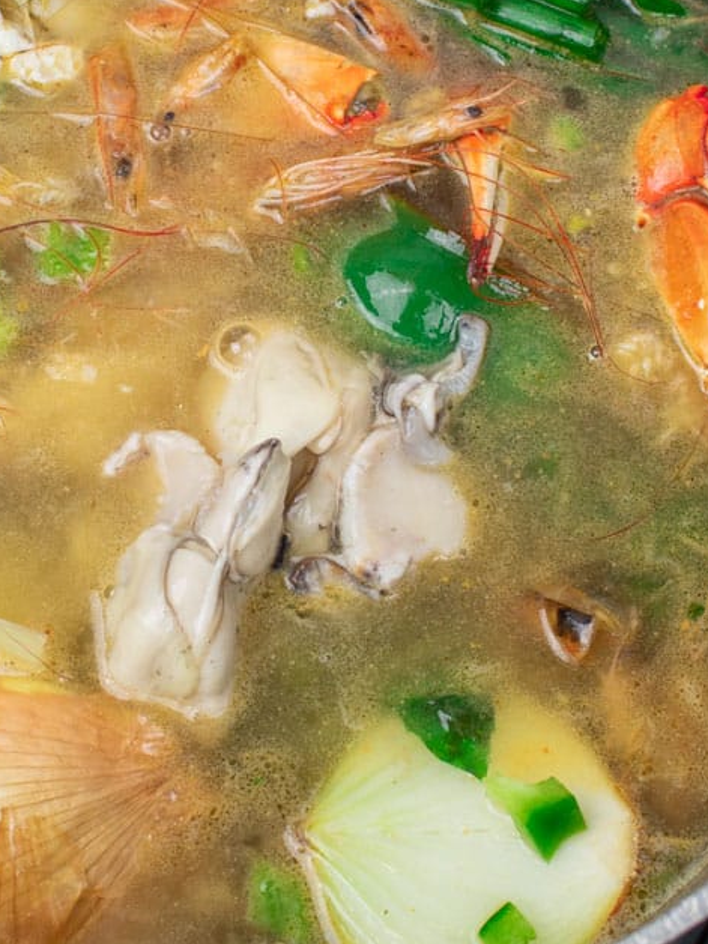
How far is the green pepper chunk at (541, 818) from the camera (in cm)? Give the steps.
Edge pixels: (486, 778), (554, 856)
Real size ≈ 2.4 cm
Apparent size = √((554 − 486)² + (856 − 778)²) = 103 px
Focal length ≈ 2070 px
Distance from the camera = focal length × real size ÷ apparent size = 2070 × 2.4 ÷ 103 = 48.2 cm
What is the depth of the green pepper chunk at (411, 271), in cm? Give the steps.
Edge pixels: (348, 251), (457, 326)
Real size ≈ 3.4 cm
Apparent size = √((457 − 348)² + (326 − 251)²) = 132 px
Distance from the camera = focal length × real size ÷ apparent size = 2070 × 3.4 ÷ 132 = 53.3 cm
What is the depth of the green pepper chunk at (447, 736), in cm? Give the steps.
Edge pixels: (400, 716), (494, 716)
Real size ≈ 2.2 cm
Apparent size = 494 − 400 = 94 px
Distance from the camera = focal length × real size ÷ apparent size = 2070 × 2.2 ÷ 94 = 48.4 cm
